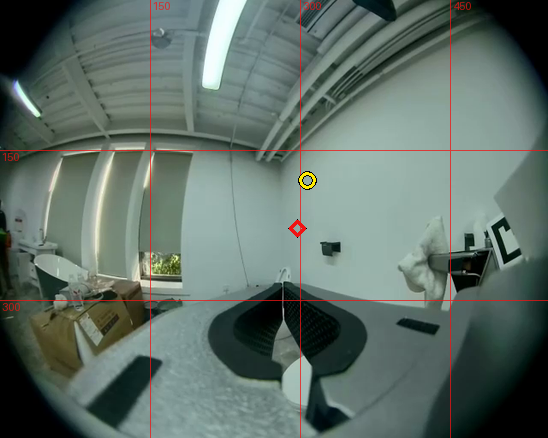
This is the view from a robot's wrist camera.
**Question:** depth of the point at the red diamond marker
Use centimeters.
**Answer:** Approximately 177 cm

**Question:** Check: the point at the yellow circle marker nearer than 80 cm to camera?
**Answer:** No

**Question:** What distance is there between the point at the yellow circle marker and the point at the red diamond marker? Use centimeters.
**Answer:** Approximately 66 cm

